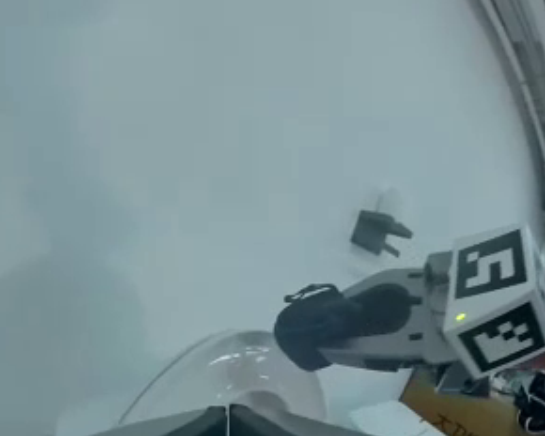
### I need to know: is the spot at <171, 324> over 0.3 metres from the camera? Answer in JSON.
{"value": true}

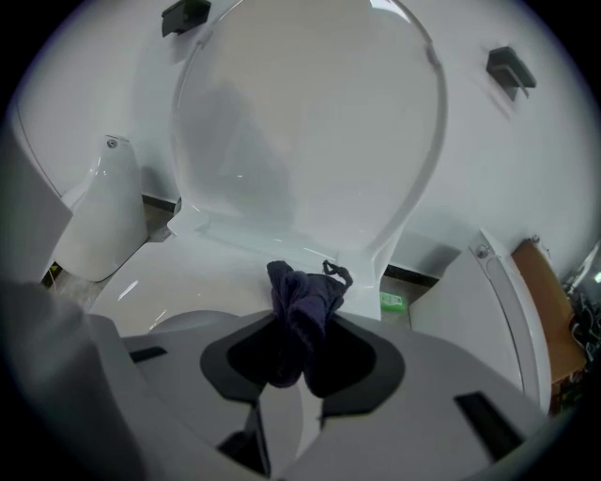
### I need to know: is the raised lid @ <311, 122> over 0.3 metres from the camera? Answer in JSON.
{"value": false}

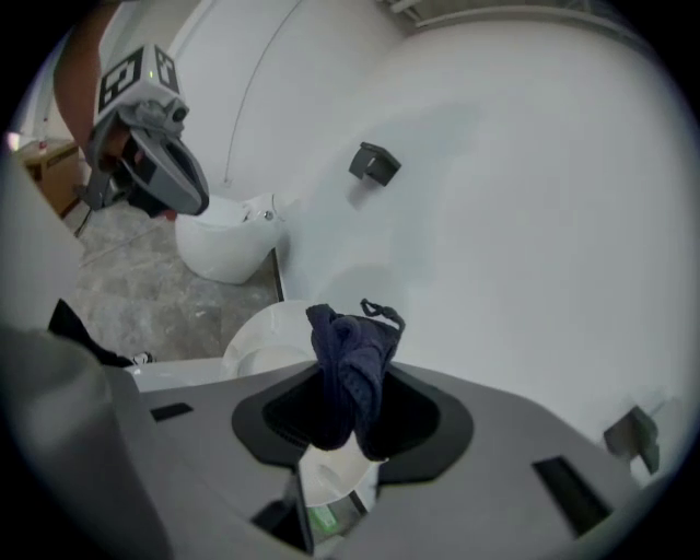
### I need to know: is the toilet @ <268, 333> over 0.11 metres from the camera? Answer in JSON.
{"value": true}

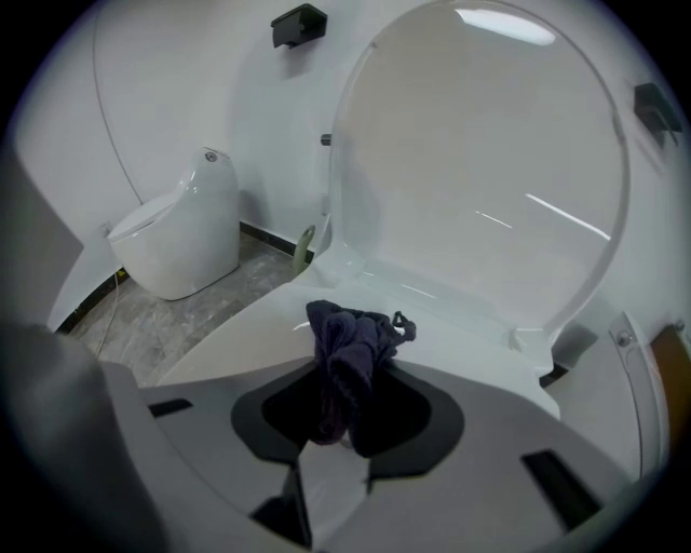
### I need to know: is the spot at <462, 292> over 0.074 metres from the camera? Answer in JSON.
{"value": true}

